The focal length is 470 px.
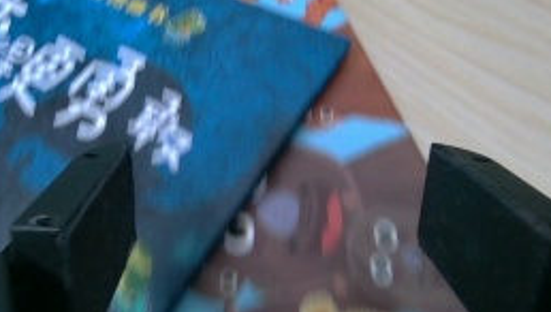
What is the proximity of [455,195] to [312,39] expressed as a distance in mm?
87

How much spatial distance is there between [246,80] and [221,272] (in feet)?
0.201

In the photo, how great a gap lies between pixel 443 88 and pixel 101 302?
0.161 meters

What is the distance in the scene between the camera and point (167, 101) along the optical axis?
144mm

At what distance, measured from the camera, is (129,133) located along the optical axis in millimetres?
138

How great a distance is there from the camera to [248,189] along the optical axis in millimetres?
131

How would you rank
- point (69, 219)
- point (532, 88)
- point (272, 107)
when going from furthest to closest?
point (532, 88), point (272, 107), point (69, 219)

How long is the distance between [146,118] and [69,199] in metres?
0.074

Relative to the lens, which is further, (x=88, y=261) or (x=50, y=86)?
(x=50, y=86)

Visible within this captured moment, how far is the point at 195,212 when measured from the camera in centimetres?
12.6

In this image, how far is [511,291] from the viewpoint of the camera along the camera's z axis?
7.5 centimetres

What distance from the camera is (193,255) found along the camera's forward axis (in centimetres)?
12.0

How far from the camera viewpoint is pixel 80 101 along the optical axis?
0.472 ft

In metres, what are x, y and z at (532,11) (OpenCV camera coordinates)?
(0.114, -0.065, 0.215)

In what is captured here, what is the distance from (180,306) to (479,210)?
0.076 m

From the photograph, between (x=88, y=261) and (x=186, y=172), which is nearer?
(x=88, y=261)

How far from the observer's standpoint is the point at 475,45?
205 millimetres

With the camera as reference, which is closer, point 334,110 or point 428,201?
point 428,201

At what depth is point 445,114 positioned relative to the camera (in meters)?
0.187

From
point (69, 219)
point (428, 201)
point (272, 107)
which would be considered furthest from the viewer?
point (272, 107)

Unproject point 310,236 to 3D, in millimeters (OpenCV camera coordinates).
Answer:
(9, 22, 129)

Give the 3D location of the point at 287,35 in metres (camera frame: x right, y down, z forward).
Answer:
(0.004, -0.042, 0.160)

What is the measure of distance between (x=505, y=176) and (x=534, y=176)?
3.96 inches
